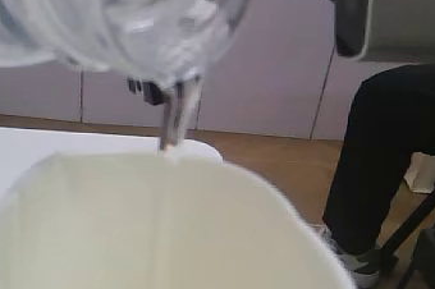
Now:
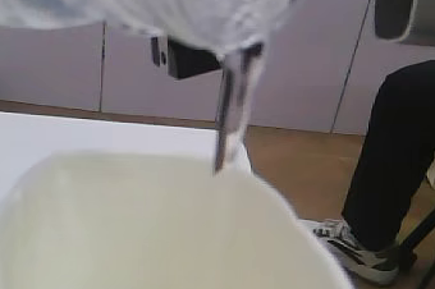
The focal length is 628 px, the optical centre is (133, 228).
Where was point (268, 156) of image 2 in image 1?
[253, 162]
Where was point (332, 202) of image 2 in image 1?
[313, 207]
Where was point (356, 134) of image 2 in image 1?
[335, 140]
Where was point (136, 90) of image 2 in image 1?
[116, 100]
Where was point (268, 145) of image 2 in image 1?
[253, 151]
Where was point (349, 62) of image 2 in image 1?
[326, 69]
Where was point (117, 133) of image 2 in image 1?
[98, 144]
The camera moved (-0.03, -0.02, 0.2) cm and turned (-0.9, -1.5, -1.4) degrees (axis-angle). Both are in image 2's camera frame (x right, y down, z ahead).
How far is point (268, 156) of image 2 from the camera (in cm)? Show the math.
In image 1: (253, 162)
Lens distortion: small
Corrected for the turn = (253, 162) rotated by (0.9, 1.5, 1.4) degrees = (272, 155)
Disparity in x = 272 - 268 = 4 px, too small to triangulate
Depth ≈ 191.0 cm
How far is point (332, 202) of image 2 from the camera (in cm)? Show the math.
In image 1: (313, 207)
Lens distortion: small
Corrected for the turn = (313, 207) rotated by (0.9, 1.5, 1.4) degrees = (332, 202)
Disparity in x = 332 - 332 = 0 px, too small to triangulate
Depth ≈ 173.1 cm
